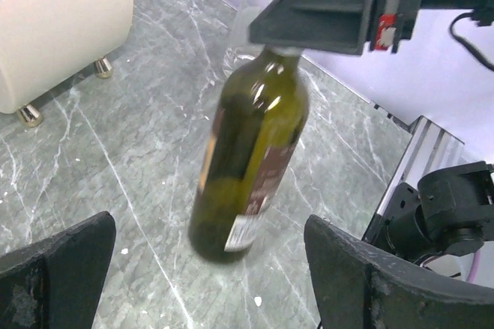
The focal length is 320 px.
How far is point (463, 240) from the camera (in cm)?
33.0
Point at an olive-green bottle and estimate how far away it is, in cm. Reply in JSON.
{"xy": [263, 103], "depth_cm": 23.8}
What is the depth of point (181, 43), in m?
0.546
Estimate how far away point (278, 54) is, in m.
0.228
